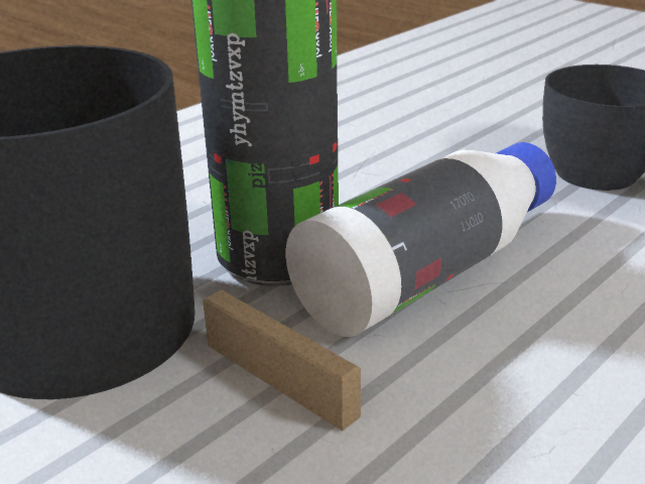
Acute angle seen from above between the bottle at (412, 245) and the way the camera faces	48 deg
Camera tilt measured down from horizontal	30 deg
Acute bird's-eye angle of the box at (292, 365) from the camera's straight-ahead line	46 deg
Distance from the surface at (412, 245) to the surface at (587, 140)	14.1 centimeters
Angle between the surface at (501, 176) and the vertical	51 deg
